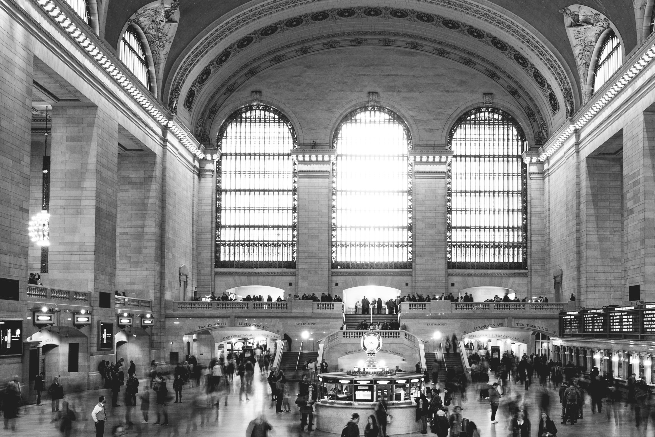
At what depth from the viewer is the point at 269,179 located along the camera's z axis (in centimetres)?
4733

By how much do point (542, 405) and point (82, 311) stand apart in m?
19.4

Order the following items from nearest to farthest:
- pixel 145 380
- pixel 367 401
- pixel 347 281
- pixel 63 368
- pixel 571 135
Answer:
pixel 367 401 < pixel 63 368 < pixel 145 380 < pixel 571 135 < pixel 347 281

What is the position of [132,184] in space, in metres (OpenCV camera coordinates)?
(-9.77, -1.61, 38.37)

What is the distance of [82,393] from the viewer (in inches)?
1022

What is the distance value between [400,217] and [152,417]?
2948 centimetres

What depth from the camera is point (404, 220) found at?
46935 millimetres

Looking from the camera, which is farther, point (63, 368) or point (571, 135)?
point (571, 135)

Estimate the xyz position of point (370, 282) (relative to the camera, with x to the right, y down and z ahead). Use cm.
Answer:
(280, 413, 4648)

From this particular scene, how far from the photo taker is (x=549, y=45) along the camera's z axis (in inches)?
1536

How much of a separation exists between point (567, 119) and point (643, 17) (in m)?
10.4

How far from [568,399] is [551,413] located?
2.61 metres

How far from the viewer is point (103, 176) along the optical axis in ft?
101

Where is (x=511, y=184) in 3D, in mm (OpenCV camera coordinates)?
(11899, -2106, 47267)

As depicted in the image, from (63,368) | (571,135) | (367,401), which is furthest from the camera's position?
(571,135)

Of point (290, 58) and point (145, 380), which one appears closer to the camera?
point (145, 380)

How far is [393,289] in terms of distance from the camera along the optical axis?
4646cm

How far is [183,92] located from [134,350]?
14091 mm

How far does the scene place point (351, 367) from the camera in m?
27.4

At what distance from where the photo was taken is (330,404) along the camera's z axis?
60.0 feet

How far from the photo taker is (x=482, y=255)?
153ft

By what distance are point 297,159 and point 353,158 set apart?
360 cm

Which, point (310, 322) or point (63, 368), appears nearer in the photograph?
point (63, 368)
